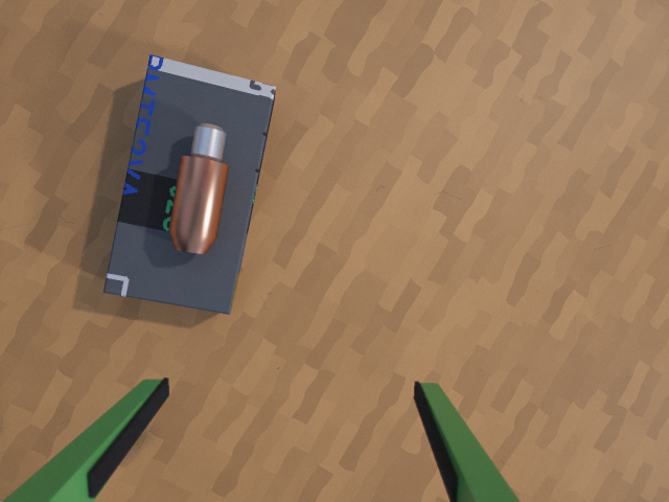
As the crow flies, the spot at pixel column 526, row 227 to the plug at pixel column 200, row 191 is 16.2 centimetres.
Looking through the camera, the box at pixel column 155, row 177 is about 18.7 centimetres away.
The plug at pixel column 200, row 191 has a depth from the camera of 17.2 centimetres.
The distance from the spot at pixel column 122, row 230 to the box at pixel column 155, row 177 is 2.5 centimetres.
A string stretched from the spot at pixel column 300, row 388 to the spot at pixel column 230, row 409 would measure 3.4 centimetres.
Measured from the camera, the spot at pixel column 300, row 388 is 22.3 centimetres away.
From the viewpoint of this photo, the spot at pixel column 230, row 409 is 21.8 centimetres away.
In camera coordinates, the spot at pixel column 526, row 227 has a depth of 23.6 centimetres.
